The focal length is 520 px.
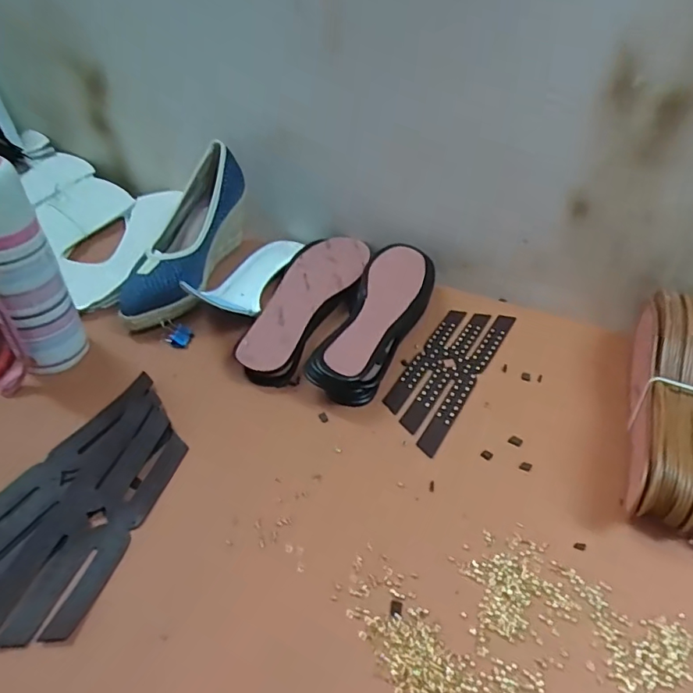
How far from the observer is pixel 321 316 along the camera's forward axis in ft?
1.893

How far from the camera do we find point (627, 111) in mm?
466

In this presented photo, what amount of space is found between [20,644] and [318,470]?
0.236m

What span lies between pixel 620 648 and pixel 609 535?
0.084 metres

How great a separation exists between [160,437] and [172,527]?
0.282 ft

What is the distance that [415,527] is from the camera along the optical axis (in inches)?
16.43

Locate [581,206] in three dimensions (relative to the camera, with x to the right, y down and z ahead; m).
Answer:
(0.242, -0.144, 0.538)

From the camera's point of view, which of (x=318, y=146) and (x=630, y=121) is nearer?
(x=630, y=121)

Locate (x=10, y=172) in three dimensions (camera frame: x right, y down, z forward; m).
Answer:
(-0.258, -0.134, 0.402)

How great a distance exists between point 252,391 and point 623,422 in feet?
1.150

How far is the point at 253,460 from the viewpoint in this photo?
17.48 inches

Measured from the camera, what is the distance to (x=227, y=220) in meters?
0.609

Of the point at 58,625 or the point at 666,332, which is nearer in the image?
the point at 58,625

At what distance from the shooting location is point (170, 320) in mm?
551

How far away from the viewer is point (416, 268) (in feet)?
1.893

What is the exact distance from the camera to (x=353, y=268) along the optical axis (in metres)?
0.610

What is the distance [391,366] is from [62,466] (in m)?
0.307

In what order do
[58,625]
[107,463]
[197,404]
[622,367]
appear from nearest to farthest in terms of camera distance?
[58,625], [107,463], [197,404], [622,367]

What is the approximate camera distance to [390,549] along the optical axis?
403 mm

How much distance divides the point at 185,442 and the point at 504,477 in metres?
0.280

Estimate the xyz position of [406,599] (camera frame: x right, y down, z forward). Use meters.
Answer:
(0.044, 0.182, 0.377)

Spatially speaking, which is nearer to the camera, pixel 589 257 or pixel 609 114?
pixel 609 114

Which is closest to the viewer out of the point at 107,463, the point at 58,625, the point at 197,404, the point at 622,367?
the point at 58,625
